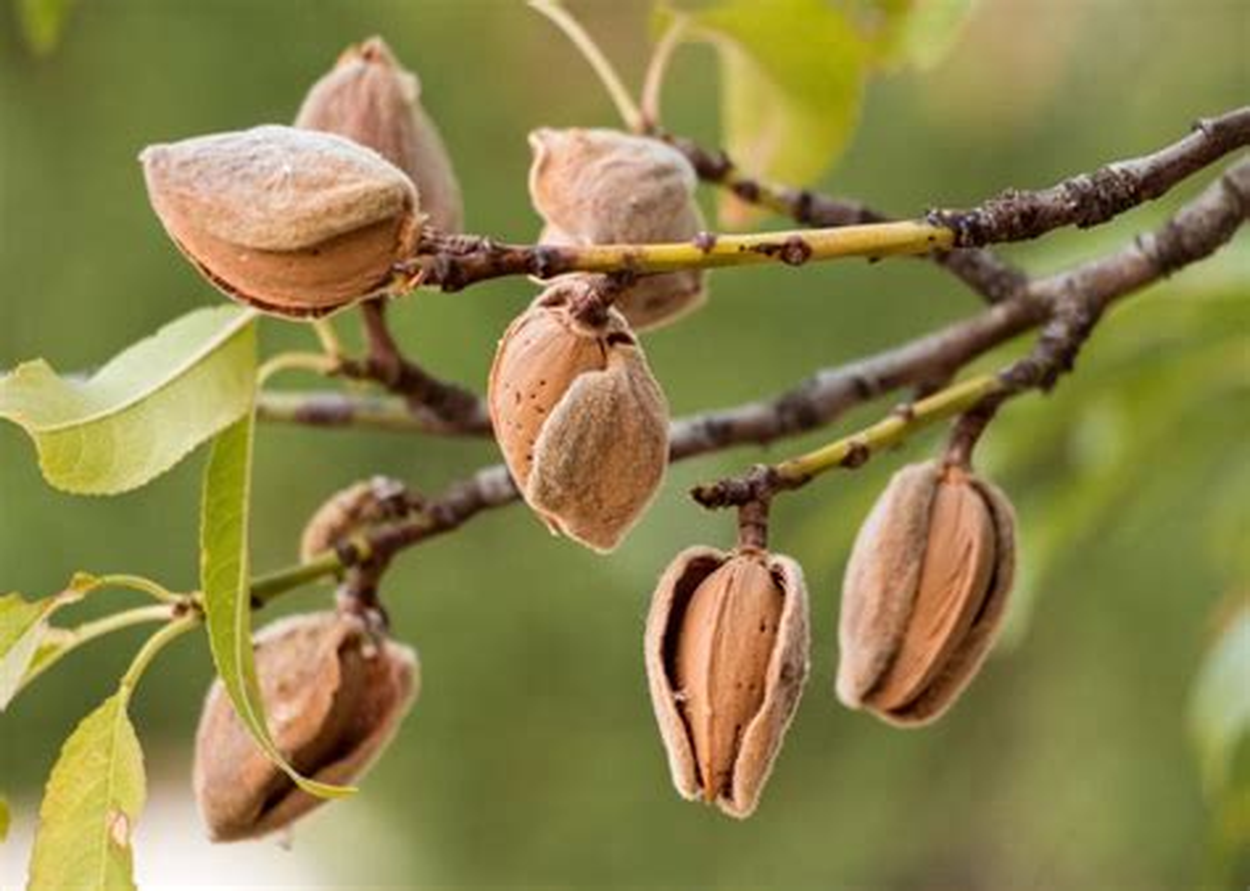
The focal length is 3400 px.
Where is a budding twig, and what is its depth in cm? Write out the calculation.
Location: (665, 259)
Endpoints: (396, 270), (950, 238)
Span in the image = sqrt((950 - 396)^2 + (270 - 238)^2) = 555 px
Actual span: about 7.1 cm
Depth = focal length * actual span / span in the image = 3400 * 7.1 / 555 = 43.5 cm
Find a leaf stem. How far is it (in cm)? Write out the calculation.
Location: (660, 69)
Endpoints: (644, 127), (679, 14)
Span in the image = sqrt((679 - 644)^2 + (127 - 14)^2) = 118 px
Actual span: about 2.2 cm
Depth = focal length * actual span / span in the image = 3400 * 2.2 / 118 = 63.4 cm
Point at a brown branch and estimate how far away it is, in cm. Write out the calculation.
Location: (847, 214)
Endpoints: (660, 135), (1021, 286)
Span in the image = sqrt((1021 - 660)^2 + (286 - 135)^2) = 391 px
Actual span: about 6.7 cm
Depth = focal length * actual span / span in the image = 3400 * 6.7 / 391 = 58.3 cm
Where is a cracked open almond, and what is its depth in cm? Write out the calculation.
Location: (286, 214)
Endpoints: (148, 185), (415, 243)
Span in the image = sqrt((415 - 148)^2 + (243 - 185)^2) = 273 px
Actual span: about 3.6 cm
Depth = focal length * actual span / span in the image = 3400 * 3.6 / 273 = 44.8 cm
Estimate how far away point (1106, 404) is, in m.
0.718
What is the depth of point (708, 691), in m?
0.464
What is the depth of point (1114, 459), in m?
0.704
